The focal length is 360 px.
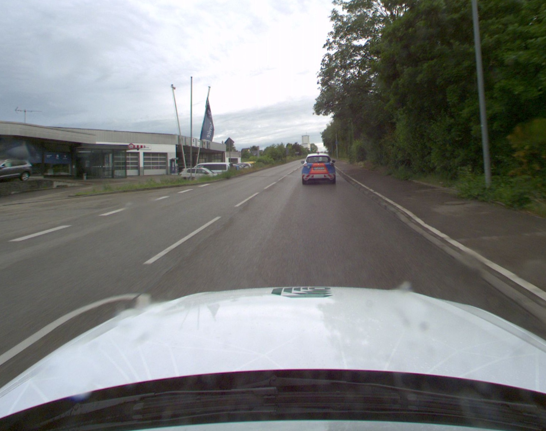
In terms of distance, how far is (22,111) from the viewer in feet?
123

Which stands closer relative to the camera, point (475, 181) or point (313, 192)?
point (475, 181)

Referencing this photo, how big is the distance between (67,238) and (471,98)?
1108 centimetres

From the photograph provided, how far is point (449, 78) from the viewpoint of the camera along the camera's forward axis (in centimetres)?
1037

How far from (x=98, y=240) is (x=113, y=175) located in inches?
1368

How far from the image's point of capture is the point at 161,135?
1924 inches

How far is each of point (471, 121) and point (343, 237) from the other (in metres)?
6.90

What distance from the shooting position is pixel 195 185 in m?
20.3

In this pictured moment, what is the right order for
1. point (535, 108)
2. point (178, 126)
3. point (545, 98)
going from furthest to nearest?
point (178, 126) > point (535, 108) > point (545, 98)

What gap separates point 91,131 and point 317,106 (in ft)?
103

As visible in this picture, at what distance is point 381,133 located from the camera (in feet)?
79.2

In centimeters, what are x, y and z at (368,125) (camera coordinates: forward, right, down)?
(2579, 715, -657)

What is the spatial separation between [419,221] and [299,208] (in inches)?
137

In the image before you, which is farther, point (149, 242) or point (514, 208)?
point (514, 208)

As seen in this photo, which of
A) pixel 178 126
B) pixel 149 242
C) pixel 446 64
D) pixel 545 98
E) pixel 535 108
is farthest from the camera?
pixel 178 126

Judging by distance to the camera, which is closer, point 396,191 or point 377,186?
point 396,191

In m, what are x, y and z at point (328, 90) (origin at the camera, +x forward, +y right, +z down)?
(24.28, 3.93, -8.74)

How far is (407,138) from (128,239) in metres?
12.7

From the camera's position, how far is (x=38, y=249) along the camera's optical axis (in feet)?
22.0

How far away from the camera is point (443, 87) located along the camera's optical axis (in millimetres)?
11824

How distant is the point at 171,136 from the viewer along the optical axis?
164ft

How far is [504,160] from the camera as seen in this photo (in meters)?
8.92

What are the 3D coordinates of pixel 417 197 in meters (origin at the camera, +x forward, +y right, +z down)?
(10.45, 4.30, -0.53)
